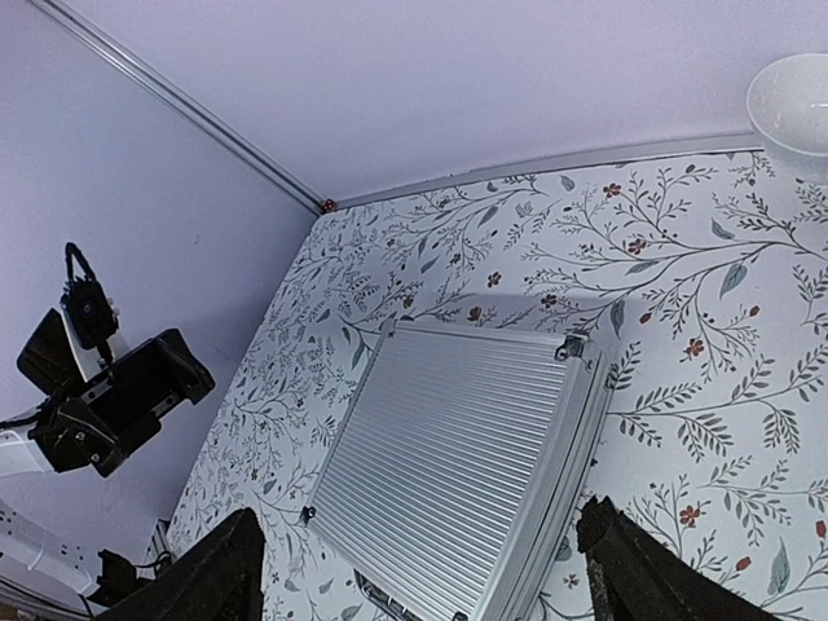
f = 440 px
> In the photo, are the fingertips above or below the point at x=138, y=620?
Above
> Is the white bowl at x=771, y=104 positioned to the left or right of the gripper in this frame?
Right
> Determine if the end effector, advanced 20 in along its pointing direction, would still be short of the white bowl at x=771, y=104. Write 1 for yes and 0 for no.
0
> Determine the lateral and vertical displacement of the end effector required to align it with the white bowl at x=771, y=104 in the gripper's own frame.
10.7 in right; 5.0 in up
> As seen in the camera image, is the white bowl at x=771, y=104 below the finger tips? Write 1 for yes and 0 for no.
0
